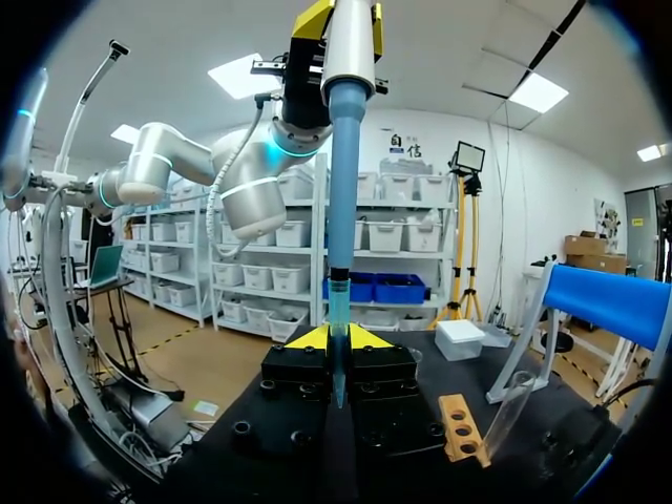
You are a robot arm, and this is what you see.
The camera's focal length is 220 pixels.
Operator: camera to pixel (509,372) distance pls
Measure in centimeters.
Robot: 25.8 centimeters or so.
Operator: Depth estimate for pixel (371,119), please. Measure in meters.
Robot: It's 2.302 meters away.
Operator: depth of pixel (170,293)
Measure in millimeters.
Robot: It's about 2234 millimeters away.
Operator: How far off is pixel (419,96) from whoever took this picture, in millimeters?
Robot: 1927 millimeters, roughly.
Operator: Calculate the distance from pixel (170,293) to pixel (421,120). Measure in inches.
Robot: Around 151.1 inches, point to point.
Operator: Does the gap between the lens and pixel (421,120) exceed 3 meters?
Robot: No.
